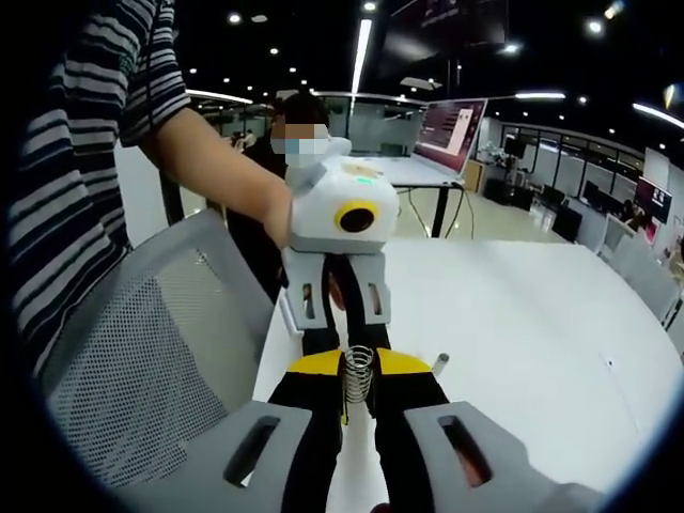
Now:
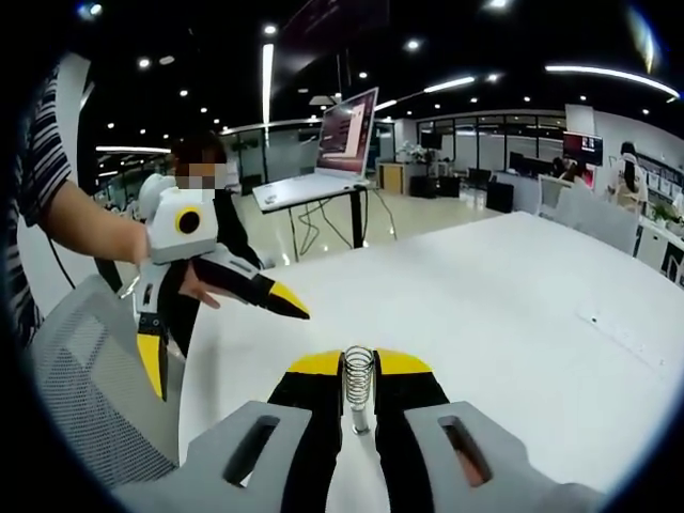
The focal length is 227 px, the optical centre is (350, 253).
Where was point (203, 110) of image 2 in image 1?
[292, 70]
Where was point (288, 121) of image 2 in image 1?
[375, 95]
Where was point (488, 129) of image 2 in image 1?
[571, 151]
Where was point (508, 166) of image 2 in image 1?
[581, 194]
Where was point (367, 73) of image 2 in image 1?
[462, 64]
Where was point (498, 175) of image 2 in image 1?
[570, 201]
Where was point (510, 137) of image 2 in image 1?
[589, 164]
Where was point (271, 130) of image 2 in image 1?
[358, 101]
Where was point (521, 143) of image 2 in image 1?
[598, 174]
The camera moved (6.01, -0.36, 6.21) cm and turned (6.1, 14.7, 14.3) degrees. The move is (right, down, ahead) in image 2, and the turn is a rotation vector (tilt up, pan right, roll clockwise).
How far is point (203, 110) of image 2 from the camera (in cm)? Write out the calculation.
In image 1: (292, 70)
Lens distortion: too large to triangulate
Depth by eye ≈ 341.8 cm
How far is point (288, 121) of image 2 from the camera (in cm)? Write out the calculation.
In image 1: (375, 95)
Lens distortion: too large to triangulate
Depth by eye ≈ 464.3 cm
